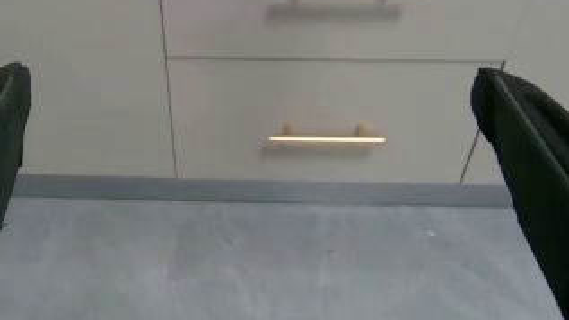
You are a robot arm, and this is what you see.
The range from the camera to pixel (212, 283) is 83.0 cm.
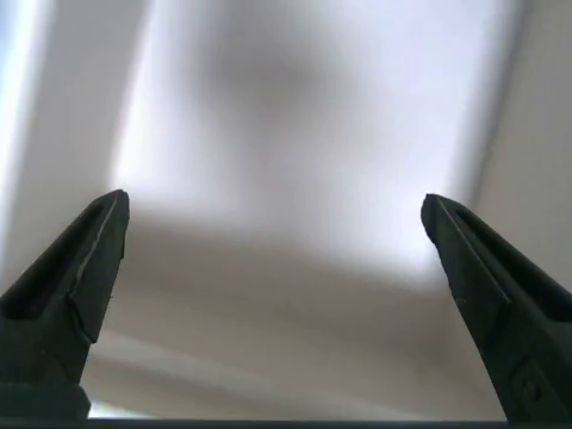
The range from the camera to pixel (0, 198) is 22.6 cm.
